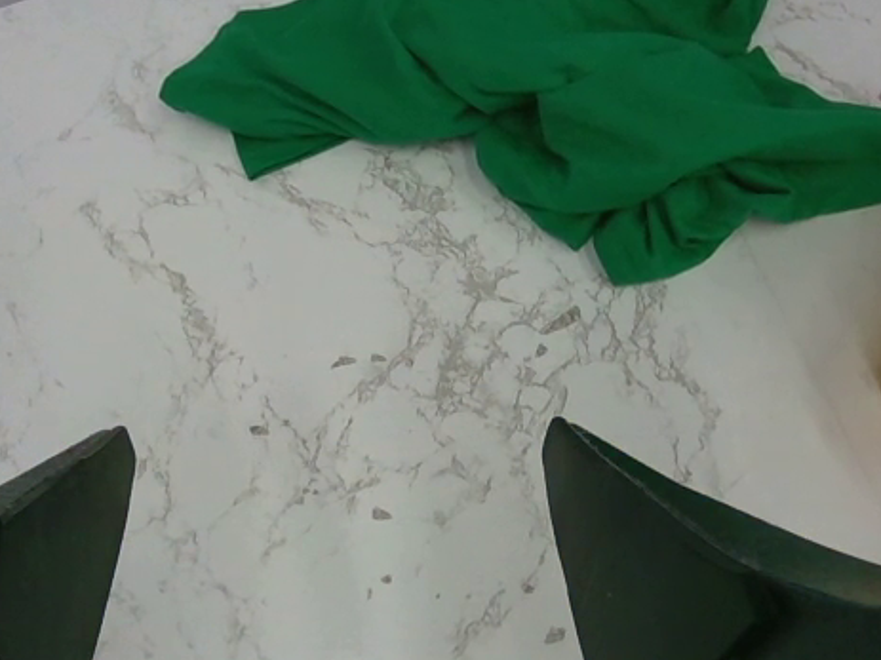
tool tip to the green cloth at (543, 27) along axis (millimetres) ... 360
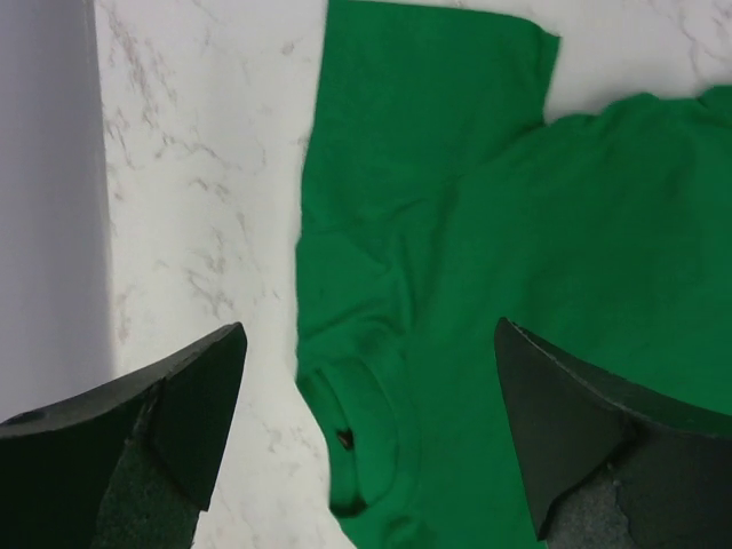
tool tip to the green cloth at (459, 214) along axis (millimetres) ... 166
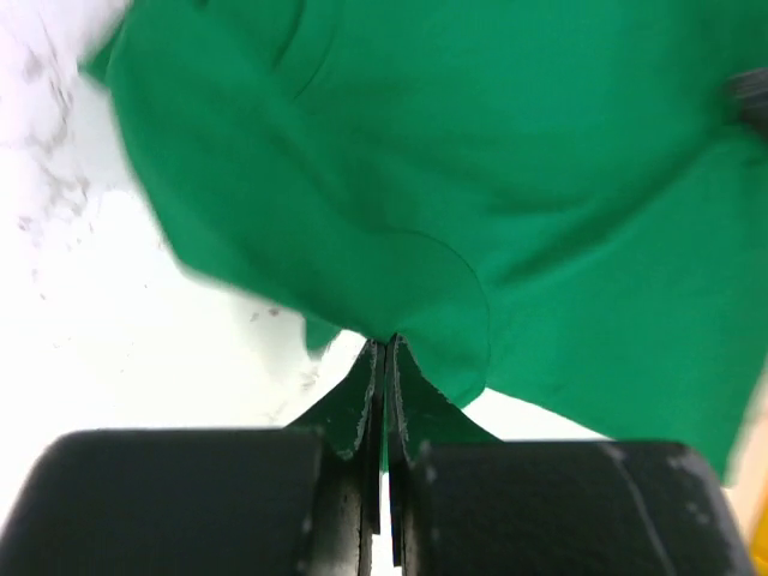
tool tip to the green fabric at (519, 186) along axis (millimetres) ... 167
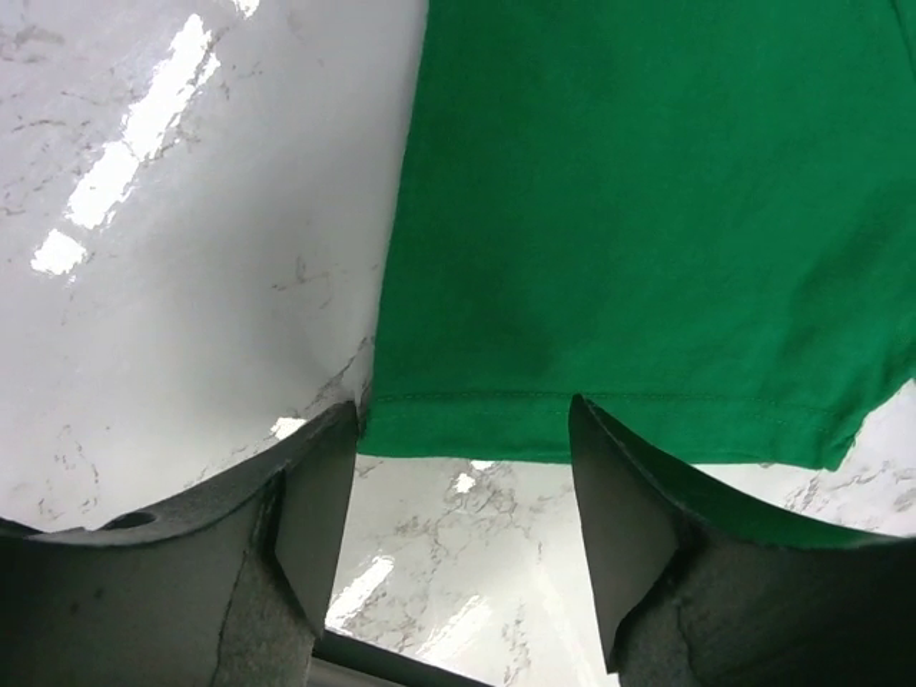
tool tip to the green fabric at (656, 221) along axis (millimetres) ... 36
